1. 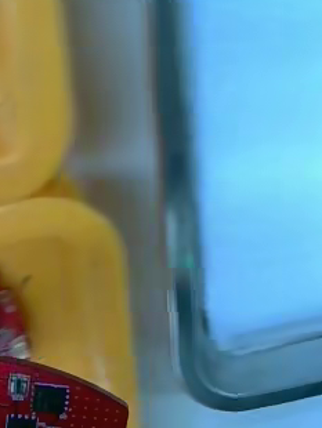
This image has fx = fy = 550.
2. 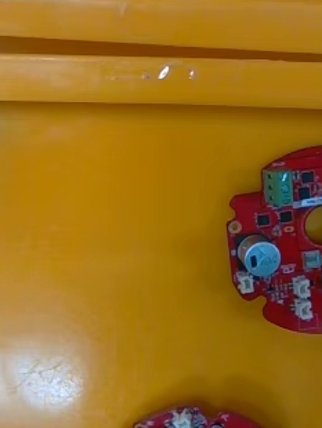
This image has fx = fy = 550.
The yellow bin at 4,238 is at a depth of 256 mm.
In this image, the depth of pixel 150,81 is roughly 175 mm.
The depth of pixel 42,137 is 242 mm.
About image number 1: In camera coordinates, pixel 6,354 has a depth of 248 mm.
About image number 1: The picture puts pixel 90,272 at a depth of 186 mm.
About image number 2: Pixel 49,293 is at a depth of 268 mm.
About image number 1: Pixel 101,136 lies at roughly 238 mm from the camera.
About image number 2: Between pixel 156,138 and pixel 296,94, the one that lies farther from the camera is pixel 156,138.
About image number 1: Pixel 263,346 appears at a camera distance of 297 mm.
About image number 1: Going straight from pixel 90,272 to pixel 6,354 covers 91 mm.
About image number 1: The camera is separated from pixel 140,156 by 246 mm.
